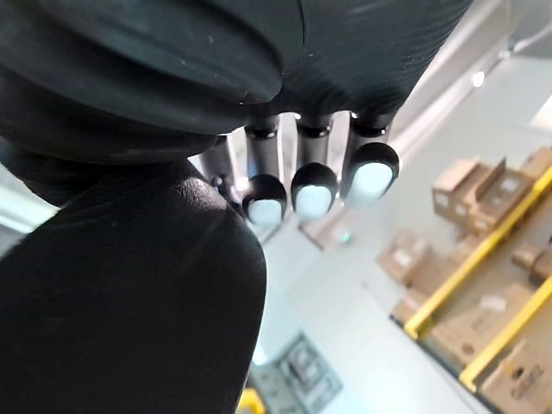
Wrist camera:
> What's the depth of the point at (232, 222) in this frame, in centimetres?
8.6 cm
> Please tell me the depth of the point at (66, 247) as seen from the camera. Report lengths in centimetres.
5.6 cm
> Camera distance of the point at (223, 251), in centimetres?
7.8 cm
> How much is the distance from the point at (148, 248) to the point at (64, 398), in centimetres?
3.2 cm
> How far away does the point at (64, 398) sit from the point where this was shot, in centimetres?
4.7 cm
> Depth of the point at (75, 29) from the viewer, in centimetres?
3.8 cm
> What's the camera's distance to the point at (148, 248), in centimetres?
6.5 cm
